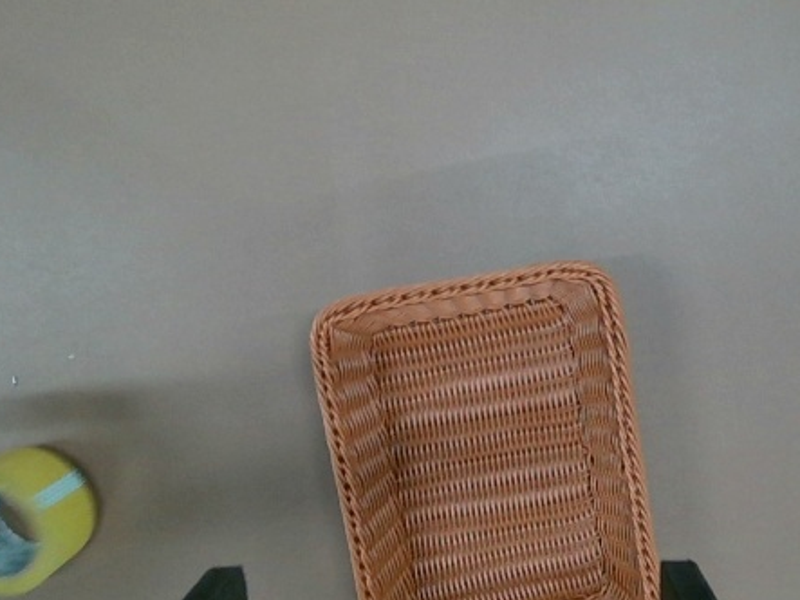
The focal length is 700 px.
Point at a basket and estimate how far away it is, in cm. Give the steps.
Location: (479, 394)
Edges: (342, 505), (639, 457)
Apparent span = √((639 - 342)² + (505 - 457)²) = 301 px
Actual span ≈ 23.9 cm
Depth = focal length · actual span / apparent span = 700 · 23.9 / 301 = 55.6 cm
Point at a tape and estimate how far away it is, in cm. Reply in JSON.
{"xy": [40, 497], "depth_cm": 55.1}
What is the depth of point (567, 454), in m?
0.608
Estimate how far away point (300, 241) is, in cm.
59.1
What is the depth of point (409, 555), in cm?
61.4
